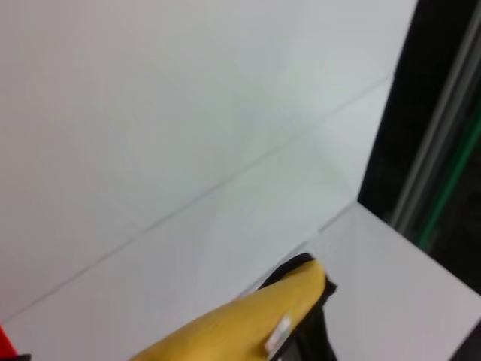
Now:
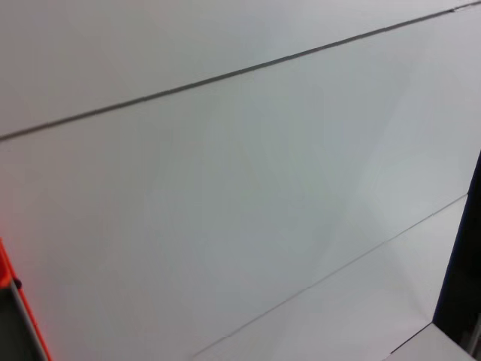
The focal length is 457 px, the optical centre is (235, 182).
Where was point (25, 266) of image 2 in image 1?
out of view
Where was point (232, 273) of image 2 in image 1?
[154, 159]
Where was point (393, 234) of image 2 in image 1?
[320, 114]
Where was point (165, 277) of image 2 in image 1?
[77, 165]
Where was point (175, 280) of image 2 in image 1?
[89, 168]
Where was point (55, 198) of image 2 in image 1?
out of view
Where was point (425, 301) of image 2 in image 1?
[350, 181]
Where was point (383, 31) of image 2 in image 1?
out of view
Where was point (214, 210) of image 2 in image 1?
[125, 88]
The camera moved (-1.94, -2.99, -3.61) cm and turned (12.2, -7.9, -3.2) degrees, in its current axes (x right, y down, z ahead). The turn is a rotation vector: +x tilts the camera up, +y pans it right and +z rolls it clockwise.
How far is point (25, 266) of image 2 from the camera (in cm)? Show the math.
Match in image 1: out of view, so can't triangulate
Estimated depth ~ 42.8 cm
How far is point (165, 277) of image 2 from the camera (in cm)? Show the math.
Match in image 1: (77, 165)
Lens distortion: small
Without the rotation = (77, 165) rotated by (-12.2, 7.9, 3.2) degrees = (142, 255)
Shift in x = 142 - 165 = -23 px
Pixels from centre = 142 - 235 = -93 px
Depth = (focal length * move right - pixels from centre * move ahead) / shift = (457 * (-1.94) - (-93) * (-3.61)) / (-23) = (-886.58 - 335.73) / (-23) = -1222.31 / (-23) = 53.1 cm
